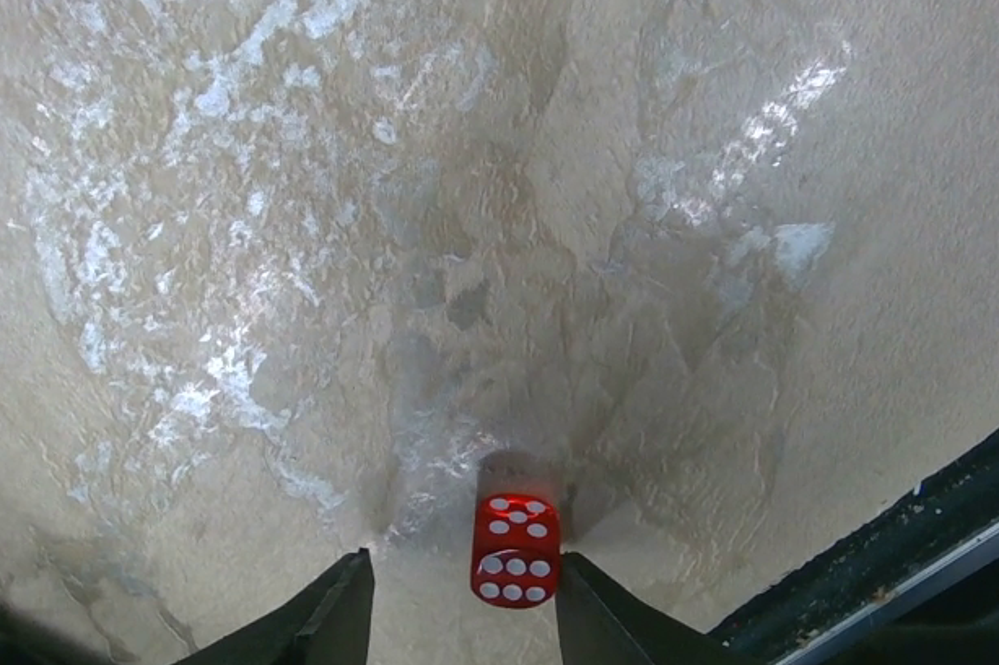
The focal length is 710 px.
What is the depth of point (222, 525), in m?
0.161
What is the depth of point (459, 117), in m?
0.118
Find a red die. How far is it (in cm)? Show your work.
Location: (516, 535)
Opposite edges: (513, 607), (519, 495)
Size in pixels = sqrt((519 - 513)^2 + (607 - 495)^2) = 112 px
Actual size: about 2.3 cm
Distance from the camera = focal length * actual size / size in pixels = 710 * 2.3 / 112 = 14.6 cm
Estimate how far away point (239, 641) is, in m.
0.090
